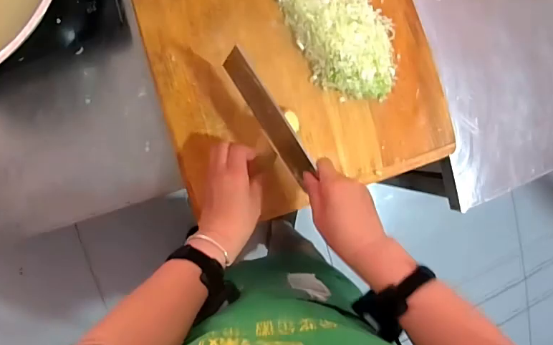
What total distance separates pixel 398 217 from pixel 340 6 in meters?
1.022

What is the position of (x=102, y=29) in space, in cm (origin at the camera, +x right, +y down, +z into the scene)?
(-26.8, -22.1, 62.0)

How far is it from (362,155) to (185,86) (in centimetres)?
28.6

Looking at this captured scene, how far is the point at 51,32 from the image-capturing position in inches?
22.44

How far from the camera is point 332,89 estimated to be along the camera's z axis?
65.3 centimetres

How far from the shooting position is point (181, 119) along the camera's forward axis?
0.623 meters

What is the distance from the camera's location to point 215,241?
519 mm

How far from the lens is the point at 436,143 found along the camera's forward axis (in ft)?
2.220

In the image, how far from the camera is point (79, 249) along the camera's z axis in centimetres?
137.0

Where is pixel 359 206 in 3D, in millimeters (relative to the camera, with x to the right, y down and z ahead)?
(94, 39, 497)

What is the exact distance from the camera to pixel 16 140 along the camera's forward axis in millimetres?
608

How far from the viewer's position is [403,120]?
0.675 metres

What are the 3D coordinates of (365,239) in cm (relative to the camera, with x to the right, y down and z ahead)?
(9.9, 7.5, 47.9)

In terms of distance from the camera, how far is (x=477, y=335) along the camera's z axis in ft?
1.235
